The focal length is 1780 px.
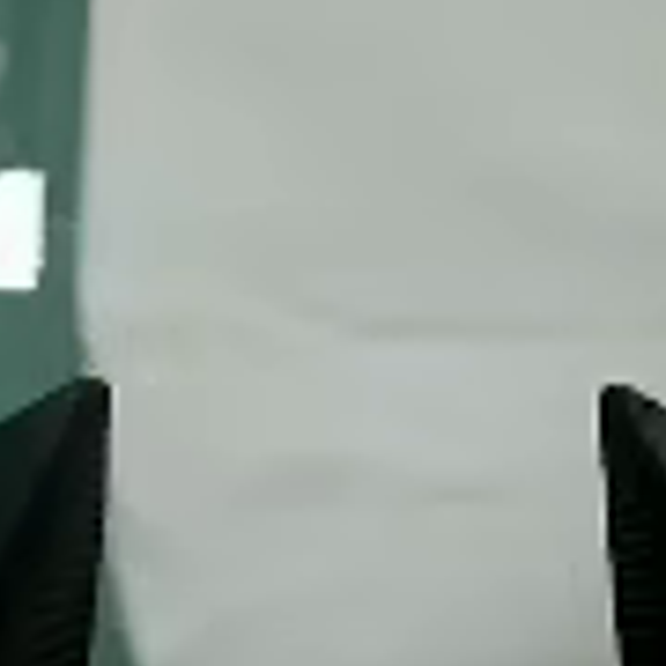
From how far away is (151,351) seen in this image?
264 millimetres

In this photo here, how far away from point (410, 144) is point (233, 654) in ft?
0.350

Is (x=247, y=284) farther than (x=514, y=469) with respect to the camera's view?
No

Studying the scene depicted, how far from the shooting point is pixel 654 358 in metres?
0.322

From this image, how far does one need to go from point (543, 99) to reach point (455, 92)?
0.055 ft

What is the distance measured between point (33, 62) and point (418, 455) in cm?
11.3

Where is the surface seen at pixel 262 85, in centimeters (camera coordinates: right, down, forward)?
(-1.0, -3.4, 24.2)

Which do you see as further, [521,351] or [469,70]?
[521,351]

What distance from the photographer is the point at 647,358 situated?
321 millimetres

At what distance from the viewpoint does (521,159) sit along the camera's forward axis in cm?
27.4

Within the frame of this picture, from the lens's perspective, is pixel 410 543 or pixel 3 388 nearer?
pixel 3 388

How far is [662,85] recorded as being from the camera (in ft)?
0.911

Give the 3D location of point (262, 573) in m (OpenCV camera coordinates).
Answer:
(-0.012, 0.041, 0.309)

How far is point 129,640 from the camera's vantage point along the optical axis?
305 millimetres

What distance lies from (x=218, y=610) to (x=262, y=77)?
107mm

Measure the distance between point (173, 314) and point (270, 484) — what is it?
4.5 cm

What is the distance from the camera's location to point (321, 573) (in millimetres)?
316

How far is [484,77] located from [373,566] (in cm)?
10.2

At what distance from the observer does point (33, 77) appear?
22.6 cm

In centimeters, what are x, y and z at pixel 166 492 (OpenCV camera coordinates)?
(-2.6, 2.5, 28.5)

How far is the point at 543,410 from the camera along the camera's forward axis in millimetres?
317
